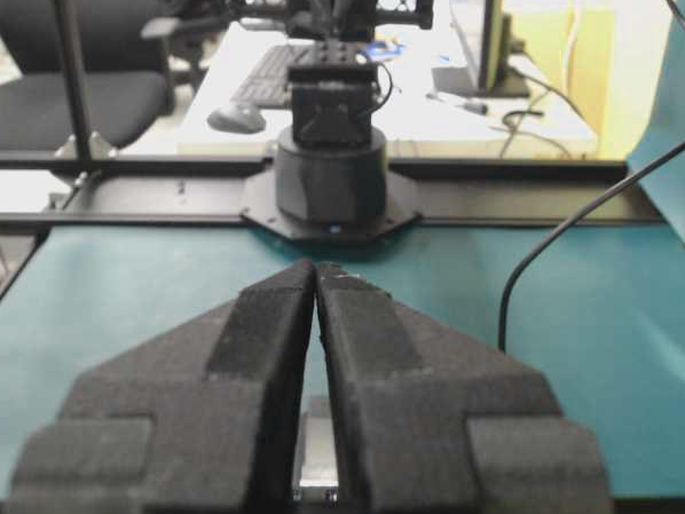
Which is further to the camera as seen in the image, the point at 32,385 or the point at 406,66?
the point at 406,66

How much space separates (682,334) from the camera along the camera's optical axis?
60.8 centimetres

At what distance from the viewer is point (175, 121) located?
234.8 centimetres

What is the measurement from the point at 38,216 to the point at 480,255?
440mm

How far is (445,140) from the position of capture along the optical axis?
104.7 centimetres

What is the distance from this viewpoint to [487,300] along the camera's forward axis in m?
0.633

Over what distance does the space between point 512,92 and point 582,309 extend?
26.44 inches

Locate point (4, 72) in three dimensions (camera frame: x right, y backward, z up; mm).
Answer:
(-1122, -2457, 612)

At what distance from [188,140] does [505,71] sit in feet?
1.914

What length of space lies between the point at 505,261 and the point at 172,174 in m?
0.398

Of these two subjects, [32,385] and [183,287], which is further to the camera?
[183,287]

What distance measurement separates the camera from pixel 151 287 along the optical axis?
0.647 metres

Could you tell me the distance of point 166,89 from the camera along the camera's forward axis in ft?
6.401

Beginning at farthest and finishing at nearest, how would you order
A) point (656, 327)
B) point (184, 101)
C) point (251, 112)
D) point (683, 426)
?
1. point (184, 101)
2. point (251, 112)
3. point (656, 327)
4. point (683, 426)

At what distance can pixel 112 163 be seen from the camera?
0.858 meters

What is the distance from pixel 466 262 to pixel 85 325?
0.338 metres

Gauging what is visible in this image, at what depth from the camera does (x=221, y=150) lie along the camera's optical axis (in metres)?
1.034

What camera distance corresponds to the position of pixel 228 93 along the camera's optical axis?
1.227 metres

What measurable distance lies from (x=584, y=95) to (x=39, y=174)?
1166mm

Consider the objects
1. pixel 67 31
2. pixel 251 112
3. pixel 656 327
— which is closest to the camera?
pixel 656 327

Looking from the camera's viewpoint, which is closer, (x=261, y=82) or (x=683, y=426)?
(x=683, y=426)

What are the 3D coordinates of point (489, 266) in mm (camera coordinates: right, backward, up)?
(135, -683, -8)

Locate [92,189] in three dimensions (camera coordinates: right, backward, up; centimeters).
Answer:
(-27.6, -81.8, 7.5)
